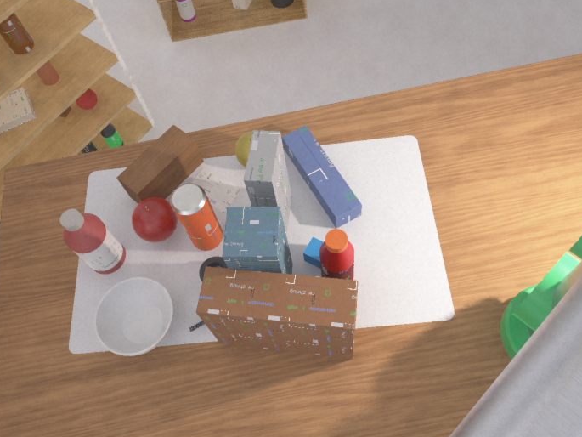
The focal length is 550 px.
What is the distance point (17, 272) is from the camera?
2.976ft

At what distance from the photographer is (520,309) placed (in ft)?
2.249

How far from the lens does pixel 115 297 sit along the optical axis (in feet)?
2.750

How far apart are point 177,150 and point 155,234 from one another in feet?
0.490

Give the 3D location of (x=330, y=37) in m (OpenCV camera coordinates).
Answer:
(0.163, -0.756, 2.298)

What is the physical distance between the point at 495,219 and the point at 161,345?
1.833 ft

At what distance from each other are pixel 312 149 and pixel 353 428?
44.2 centimetres

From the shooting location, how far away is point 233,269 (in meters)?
0.707

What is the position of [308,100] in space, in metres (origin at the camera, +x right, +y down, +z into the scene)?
(0.070, -0.463, 2.155)

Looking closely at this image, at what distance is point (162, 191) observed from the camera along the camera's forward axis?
3.045 feet

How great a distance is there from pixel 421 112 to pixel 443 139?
0.218ft

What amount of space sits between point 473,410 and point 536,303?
31.9cm

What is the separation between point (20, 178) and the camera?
0.996 meters

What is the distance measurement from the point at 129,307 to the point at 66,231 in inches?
6.03

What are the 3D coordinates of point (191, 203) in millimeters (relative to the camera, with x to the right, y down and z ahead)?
(-143, -21, 782)

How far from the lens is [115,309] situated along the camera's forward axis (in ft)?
2.759

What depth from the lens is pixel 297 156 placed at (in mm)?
918

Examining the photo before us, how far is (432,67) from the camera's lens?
2.175m
